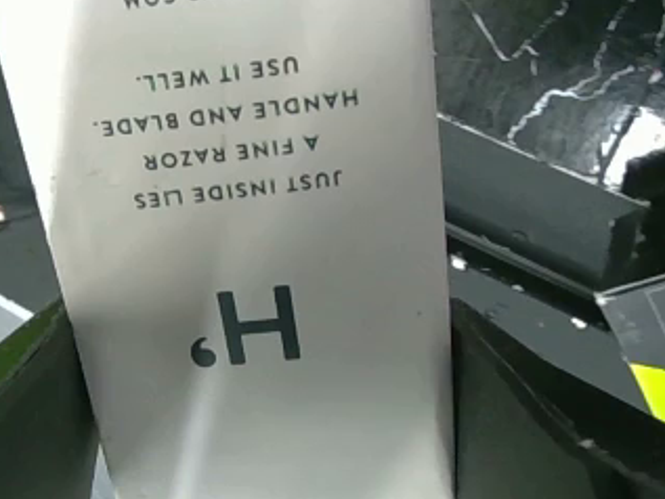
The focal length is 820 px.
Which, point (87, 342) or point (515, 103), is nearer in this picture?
point (87, 342)

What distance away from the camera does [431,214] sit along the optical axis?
0.114 m

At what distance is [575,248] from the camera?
272 millimetres

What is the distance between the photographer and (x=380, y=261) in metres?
0.116

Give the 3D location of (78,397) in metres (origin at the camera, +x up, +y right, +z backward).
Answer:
(-0.022, -0.038, -0.123)

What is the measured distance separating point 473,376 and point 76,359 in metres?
0.059

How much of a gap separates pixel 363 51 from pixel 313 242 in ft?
0.089

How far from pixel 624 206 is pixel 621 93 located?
0.036 m

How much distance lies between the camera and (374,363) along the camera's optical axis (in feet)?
0.401

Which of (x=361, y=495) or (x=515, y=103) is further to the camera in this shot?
(x=515, y=103)

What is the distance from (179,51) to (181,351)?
0.044 metres

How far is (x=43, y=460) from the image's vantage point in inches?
4.17

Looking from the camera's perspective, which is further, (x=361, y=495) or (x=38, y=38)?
(x=361, y=495)

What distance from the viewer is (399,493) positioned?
132 mm

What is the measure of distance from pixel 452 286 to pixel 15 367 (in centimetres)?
20.1

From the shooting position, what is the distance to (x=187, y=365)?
121mm

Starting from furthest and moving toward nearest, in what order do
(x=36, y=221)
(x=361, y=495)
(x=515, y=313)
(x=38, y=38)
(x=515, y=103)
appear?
1. (x=36, y=221)
2. (x=515, y=313)
3. (x=515, y=103)
4. (x=361, y=495)
5. (x=38, y=38)

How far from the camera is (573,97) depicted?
249 mm

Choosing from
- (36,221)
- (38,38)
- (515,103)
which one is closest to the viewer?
(38,38)

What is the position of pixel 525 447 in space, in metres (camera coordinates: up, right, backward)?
(-0.024, 0.023, -0.102)

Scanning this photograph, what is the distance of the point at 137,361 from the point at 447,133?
0.569 ft

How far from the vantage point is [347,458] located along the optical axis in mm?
129

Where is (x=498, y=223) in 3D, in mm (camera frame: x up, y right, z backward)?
(9, 55, -279)
